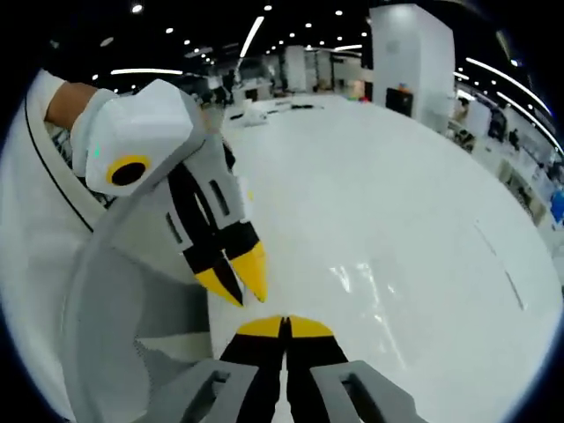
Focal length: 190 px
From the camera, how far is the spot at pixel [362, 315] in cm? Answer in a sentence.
In camera coordinates, the spot at pixel [362, 315] has a depth of 20.5cm.
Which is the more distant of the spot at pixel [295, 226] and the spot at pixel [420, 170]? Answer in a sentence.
Comparing how far the spot at pixel [295, 226] and the spot at pixel [420, 170] are from the camera, the farther is the spot at pixel [420, 170].
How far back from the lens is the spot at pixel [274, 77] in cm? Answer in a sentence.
Along the camera's viewing axis, the spot at pixel [274, 77] is 368.2cm out.
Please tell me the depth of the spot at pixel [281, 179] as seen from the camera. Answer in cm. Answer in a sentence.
The camera is separated from the spot at pixel [281, 179] by 42.7cm.
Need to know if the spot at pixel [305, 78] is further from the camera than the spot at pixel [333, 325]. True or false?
true
